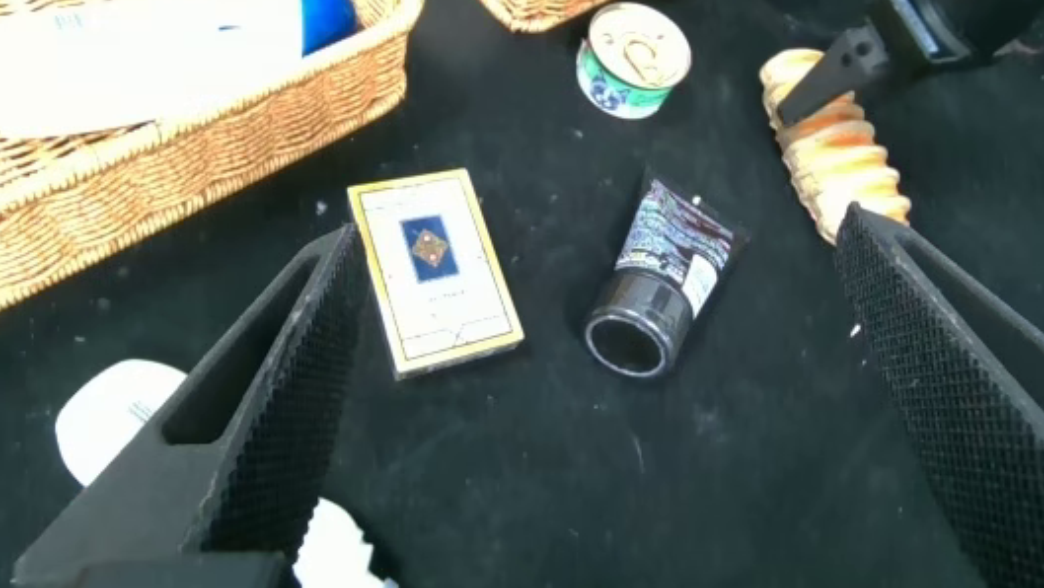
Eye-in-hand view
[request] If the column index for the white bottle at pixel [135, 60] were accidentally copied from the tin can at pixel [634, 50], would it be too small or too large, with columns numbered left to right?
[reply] Too large
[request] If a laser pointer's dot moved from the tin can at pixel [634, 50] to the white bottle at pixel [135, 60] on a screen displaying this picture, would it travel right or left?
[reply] Left
